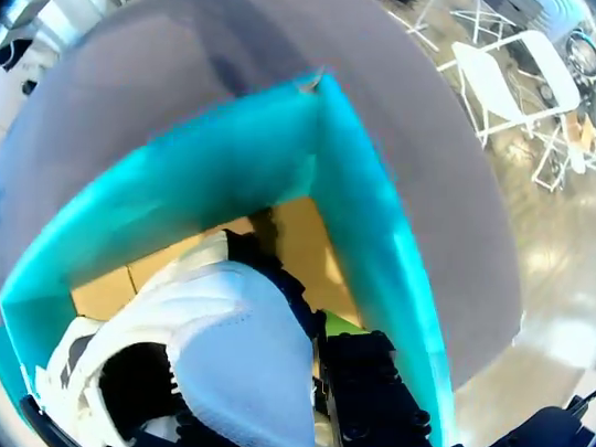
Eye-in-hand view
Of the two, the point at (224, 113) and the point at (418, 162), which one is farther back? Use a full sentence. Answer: In this photo, of the point at (224, 113) and the point at (418, 162), the more distant one is the point at (418, 162).
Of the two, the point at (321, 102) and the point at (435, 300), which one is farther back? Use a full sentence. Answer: In this photo, of the point at (321, 102) and the point at (435, 300), the more distant one is the point at (435, 300).
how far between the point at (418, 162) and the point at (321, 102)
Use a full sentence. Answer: The actual distance between the point at (418, 162) and the point at (321, 102) is close to 7.3 inches.
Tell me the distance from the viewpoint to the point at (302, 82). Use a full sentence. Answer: The camera sees the point at (302, 82) at a depth of 2.9 inches.
